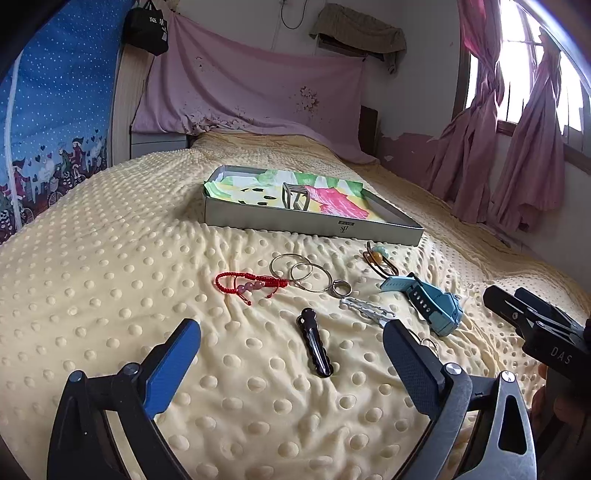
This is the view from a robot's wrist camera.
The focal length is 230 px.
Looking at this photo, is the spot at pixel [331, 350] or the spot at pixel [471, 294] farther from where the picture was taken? The spot at pixel [471, 294]
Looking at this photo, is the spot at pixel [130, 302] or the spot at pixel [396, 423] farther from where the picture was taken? The spot at pixel [130, 302]
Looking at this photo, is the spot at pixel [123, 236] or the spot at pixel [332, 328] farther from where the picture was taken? The spot at pixel [123, 236]
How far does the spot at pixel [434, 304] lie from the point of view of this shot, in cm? ~19.6 cm
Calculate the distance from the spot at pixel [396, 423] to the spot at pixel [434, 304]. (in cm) ~13.6 cm
